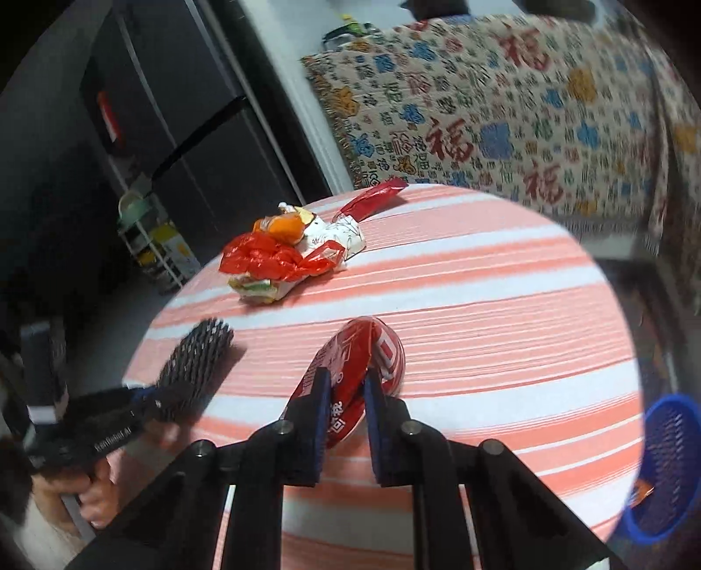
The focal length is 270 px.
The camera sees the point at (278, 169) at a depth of 71.3cm.
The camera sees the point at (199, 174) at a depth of 79.2cm.
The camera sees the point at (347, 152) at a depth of 64.5cm.
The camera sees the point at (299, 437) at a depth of 7.7cm.
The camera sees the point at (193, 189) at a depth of 85.9cm.
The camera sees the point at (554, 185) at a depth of 48.9cm.
